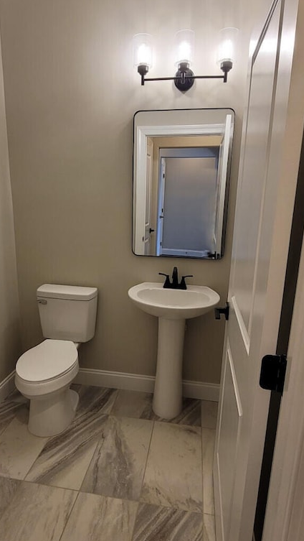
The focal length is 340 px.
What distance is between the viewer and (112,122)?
2.07 metres

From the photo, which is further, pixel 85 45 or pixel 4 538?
pixel 85 45

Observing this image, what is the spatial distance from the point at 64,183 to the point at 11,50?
0.85m

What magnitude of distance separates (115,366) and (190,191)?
1.31 metres

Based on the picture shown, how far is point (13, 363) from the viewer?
239cm

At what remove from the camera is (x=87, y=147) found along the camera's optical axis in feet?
6.95

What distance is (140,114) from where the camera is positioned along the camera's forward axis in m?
2.03

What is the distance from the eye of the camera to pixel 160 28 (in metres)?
1.93

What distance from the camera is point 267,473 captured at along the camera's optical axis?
107 centimetres

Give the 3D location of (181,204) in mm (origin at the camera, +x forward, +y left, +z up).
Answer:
(2104, -176, 402)

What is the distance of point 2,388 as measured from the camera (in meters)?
2.24

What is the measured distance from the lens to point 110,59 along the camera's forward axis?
2.00 meters

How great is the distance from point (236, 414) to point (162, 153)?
4.98ft

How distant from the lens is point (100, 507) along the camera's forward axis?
1.53 m

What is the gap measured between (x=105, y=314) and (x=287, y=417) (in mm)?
1725

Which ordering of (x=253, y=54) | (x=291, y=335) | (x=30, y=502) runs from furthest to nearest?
(x=30, y=502), (x=253, y=54), (x=291, y=335)

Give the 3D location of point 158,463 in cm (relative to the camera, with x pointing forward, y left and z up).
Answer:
(181, -3, -103)

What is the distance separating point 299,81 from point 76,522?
1.75m

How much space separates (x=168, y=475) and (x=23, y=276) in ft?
5.08

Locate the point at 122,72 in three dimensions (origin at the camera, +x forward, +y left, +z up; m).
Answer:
(2.01, 0.18, 1.16)

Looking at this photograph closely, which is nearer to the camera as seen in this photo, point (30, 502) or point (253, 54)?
point (253, 54)

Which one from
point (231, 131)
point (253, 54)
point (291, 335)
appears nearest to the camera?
point (291, 335)

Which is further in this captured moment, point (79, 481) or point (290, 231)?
point (79, 481)
